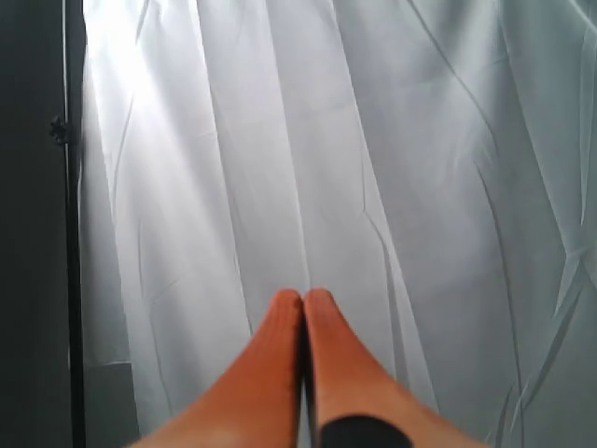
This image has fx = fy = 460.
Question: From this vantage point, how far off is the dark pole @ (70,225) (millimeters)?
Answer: 747 millimeters

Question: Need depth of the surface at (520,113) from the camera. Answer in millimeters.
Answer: 730 millimeters

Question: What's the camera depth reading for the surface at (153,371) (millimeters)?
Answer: 695 millimeters

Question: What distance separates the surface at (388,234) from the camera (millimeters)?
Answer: 697 millimeters

